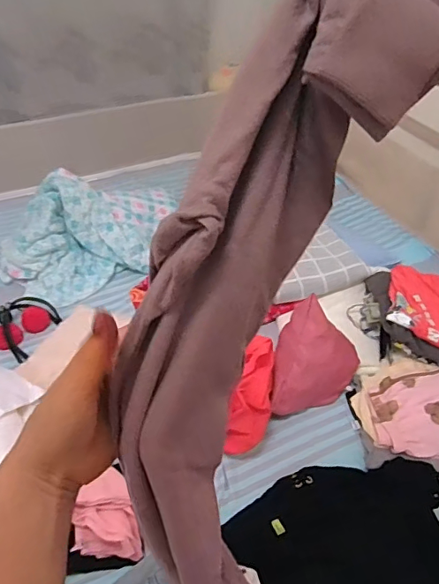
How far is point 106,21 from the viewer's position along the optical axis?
2241 mm

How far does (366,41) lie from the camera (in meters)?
0.250

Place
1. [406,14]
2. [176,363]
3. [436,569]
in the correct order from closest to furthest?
[406,14] < [176,363] < [436,569]

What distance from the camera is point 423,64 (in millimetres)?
244

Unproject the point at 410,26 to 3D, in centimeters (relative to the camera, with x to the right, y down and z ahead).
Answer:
(9.7, -13.3, 24.4)

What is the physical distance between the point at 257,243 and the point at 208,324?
0.059m

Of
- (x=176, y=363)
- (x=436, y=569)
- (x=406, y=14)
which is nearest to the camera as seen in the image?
(x=406, y=14)

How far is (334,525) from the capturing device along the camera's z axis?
0.937m

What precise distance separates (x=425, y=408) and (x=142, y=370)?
3.126ft

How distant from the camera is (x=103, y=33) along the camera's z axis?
2253 mm

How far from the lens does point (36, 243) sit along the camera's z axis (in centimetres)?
146.7

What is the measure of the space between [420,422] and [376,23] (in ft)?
3.252

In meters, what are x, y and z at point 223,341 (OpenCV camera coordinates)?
(0.004, 0.033, 0.315)

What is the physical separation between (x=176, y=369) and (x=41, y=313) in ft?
3.876

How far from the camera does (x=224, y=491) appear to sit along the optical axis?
0.997m

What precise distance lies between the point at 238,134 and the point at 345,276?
1.110 meters

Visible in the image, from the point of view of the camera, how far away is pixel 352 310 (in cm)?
130.9

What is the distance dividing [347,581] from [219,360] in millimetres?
774

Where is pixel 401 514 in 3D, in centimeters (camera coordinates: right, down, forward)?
(36.5, 44.5, 93.8)

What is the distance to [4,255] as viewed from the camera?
5.059ft

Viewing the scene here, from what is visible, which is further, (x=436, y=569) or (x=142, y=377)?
(x=436, y=569)

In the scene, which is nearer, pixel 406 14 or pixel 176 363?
pixel 406 14
